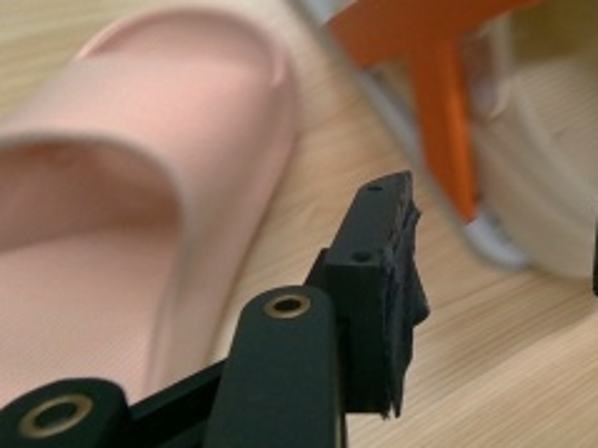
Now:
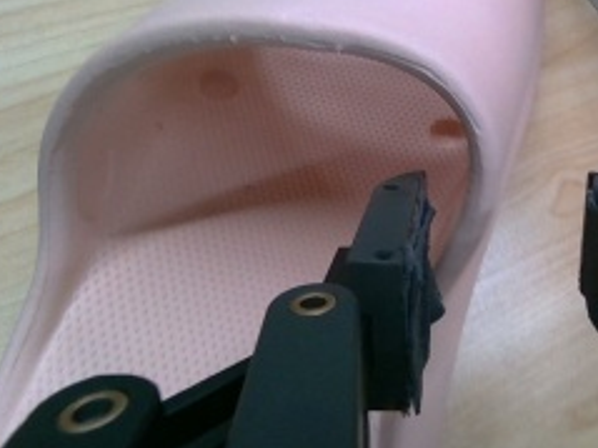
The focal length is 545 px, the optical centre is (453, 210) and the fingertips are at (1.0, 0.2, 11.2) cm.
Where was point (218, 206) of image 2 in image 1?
[54, 234]
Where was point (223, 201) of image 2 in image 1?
[59, 231]
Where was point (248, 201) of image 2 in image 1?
[77, 231]
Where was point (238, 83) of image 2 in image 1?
[73, 155]
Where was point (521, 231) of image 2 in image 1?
[279, 243]
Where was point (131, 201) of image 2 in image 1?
out of view
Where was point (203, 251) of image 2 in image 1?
[41, 262]
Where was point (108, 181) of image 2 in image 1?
out of view
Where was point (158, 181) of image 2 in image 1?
[11, 220]
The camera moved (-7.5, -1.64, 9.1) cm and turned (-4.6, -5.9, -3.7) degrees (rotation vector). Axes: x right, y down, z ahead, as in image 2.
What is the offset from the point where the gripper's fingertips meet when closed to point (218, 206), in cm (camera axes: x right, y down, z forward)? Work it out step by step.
Same point in image 1: (54, 234)
Lens distortion: small
With the camera's turn undone = (54, 234) rotated by (4.6, 5.9, 3.7) degrees = (135, 168)
Parallax in x = 135 - 218 = -83 px
Pixels from centre = 135 - 453 = -318 px
Depth = (focal length × move right - pixels from centre × move ahead) / parallax = (545 × (-7.5) - (-318) × 9.1) / (-83) = (-4087.5 - (-2893.8)) / (-83) = -1193.7 / (-83) = 14.4 cm
Right of the camera = (x - centre x) × depth / focal length = (218 - 453) × 14.4 / 545 = -6.2 cm
Down from the camera = (y - centre y) × depth / focal length = (206 - 210) × 14.4 / 545 = -0.1 cm
From the fingertips = (right, down, depth) - fingertips = (-6.2, -0.1, 14.4) - (1.0, 0.2, 11.2) = (-7.2, -0.3, 3.2) cm
Would the fingertips close on that exact spot? no
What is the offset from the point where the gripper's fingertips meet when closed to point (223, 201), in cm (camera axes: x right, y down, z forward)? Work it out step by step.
Same point in image 1: (59, 231)
Lens distortion: small
With the camera's turn undone = (59, 231) rotated by (4.6, 5.9, 3.7) degrees = (139, 165)
Parallax in x = 139 - 223 = -84 px
Pixels from centre = 139 - 453 = -314 px
Depth = (focal length × move right - pixels from centre × move ahead) / parallax = (545 × (-7.5) - (-314) × 9.1) / (-84) = (-4087.5 - (-2857.4)) / (-84) = -1230.1 / (-84) = 14.6 cm
Right of the camera = (x - centre x) × depth / focal length = (223 - 453) × 14.6 / 545 = -6.2 cm
Down from the camera = (y - centre y) × depth / focal length = (201 - 210) × 14.6 / 545 = -0.2 cm
From the fingertips = (right, down, depth) - fingertips = (-6.2, -0.2, 14.6) - (1.0, 0.2, 11.2) = (-7.2, -0.4, 3.4) cm
Would the fingertips close on that exact spot? no
